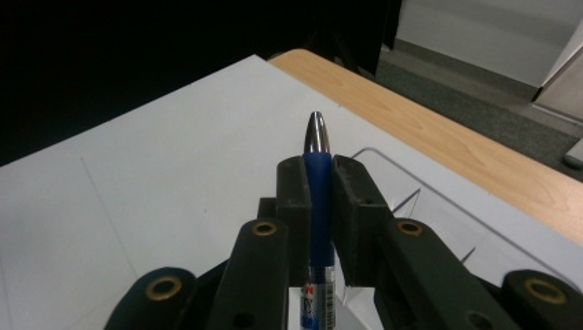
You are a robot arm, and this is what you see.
Looking through the camera, the blue pen at column 316, row 171 is about 9.4 cm away.
Looking through the camera, pixel column 17, row 147 is about 69.9 cm away.
Looking through the camera, pixel column 197, row 32 is about 94.9 cm away.
Looking through the camera, pixel column 374, row 169 is about 32.3 cm away.
Looking through the camera, pixel column 558, row 29 is about 118.6 cm away.
Looking through the camera, pixel column 358, row 158 is about 33.5 cm away.
